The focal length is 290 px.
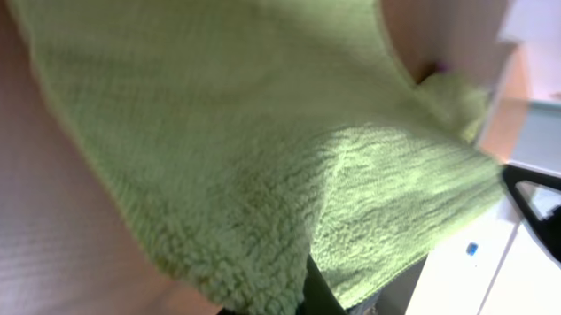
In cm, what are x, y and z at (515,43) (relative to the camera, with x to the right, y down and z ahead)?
(87.4, -42.4, 106.0)

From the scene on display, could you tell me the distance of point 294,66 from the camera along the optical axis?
0.258 meters

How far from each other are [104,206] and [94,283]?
0.194 feet

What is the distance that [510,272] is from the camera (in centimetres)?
274.8

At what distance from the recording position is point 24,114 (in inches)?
5.64

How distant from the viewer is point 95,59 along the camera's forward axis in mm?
158

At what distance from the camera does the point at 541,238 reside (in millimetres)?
232

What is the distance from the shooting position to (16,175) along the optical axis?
149mm

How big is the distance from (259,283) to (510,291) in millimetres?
3693

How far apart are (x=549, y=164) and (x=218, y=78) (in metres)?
2.939

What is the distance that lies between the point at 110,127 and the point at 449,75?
0.550 metres

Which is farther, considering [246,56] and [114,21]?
[246,56]

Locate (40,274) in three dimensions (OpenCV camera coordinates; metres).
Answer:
(-0.145, 0.071, 0.172)

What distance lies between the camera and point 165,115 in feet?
0.572

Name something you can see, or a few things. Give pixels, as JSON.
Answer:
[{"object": "cloth", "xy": [261, 131]}]

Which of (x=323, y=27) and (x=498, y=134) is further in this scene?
(x=498, y=134)

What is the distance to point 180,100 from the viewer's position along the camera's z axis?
185 millimetres

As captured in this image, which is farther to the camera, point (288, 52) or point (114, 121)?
point (288, 52)
